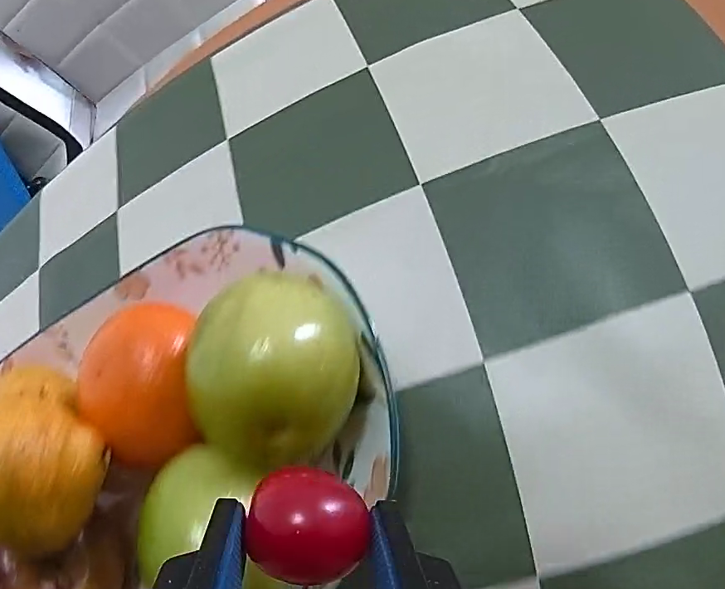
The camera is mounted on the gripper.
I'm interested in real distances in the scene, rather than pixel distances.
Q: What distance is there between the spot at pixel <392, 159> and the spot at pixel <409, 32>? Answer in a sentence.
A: distance from the spot at pixel <392, 159> to the spot at pixel <409, 32> is roughly 0.077 m
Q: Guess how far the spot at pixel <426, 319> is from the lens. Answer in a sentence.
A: Looking through the camera, the spot at pixel <426, 319> is about 0.184 m away.
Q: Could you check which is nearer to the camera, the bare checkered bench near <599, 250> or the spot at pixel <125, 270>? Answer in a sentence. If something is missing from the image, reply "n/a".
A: Of the bare checkered bench near <599, 250> and the spot at pixel <125, 270>, nearest the camera position is the bare checkered bench near <599, 250>.
